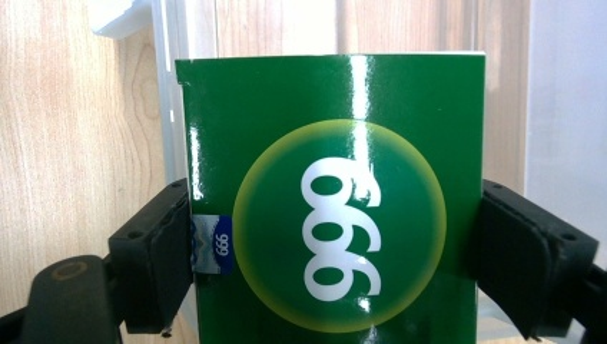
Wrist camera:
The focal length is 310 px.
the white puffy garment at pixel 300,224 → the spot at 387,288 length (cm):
white puffy garment not visible
the green box at pixel 332,199 distance from lens (cm):
7.1
